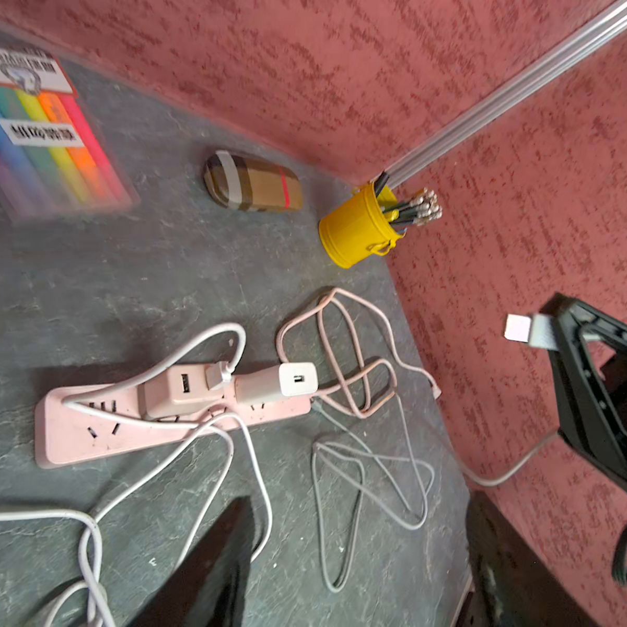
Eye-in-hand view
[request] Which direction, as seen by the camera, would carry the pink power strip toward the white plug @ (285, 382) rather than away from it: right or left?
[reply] Right.
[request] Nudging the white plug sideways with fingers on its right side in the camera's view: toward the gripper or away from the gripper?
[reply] Away from the gripper.
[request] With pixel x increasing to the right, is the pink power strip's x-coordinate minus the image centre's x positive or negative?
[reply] Negative.
